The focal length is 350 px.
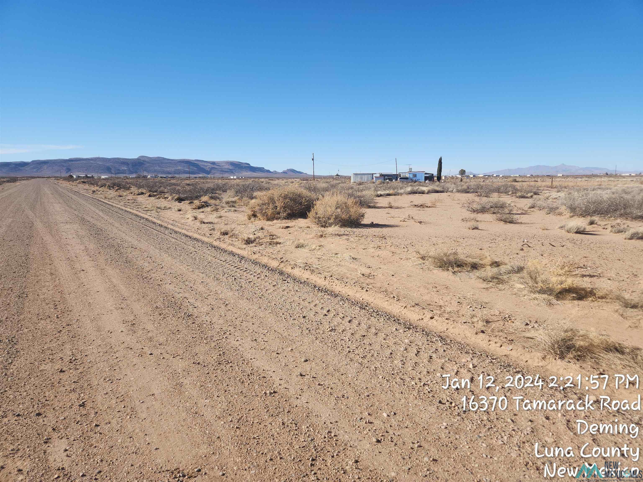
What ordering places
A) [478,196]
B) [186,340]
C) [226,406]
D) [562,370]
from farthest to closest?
[478,196]
[186,340]
[562,370]
[226,406]

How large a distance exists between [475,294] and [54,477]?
661cm

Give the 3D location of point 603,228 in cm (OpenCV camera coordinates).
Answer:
(1172, -53, 1434)

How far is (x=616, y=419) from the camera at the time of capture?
10.9ft

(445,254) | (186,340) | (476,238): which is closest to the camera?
(186,340)

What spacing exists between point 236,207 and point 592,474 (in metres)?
24.3

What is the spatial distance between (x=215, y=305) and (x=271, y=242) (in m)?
6.18

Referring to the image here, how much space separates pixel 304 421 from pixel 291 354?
4.27ft

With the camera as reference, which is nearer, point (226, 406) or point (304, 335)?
point (226, 406)

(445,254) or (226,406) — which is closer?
(226,406)

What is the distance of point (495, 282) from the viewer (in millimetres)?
7430

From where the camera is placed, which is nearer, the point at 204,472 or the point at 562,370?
the point at 204,472

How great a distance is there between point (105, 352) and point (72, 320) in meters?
1.53

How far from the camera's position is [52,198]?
3241 cm

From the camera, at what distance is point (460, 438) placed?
311 cm

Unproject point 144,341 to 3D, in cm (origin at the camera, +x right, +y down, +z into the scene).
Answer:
(-252, 143, 492)

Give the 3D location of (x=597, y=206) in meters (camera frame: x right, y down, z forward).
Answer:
(13.33, -1.65, 16.70)

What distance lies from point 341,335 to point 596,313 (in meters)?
4.31

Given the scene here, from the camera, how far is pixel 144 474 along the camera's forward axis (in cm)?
273

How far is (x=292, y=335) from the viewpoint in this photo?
513cm

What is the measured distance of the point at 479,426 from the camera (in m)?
3.27

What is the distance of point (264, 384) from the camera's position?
391 cm

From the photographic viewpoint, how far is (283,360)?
4.43 m
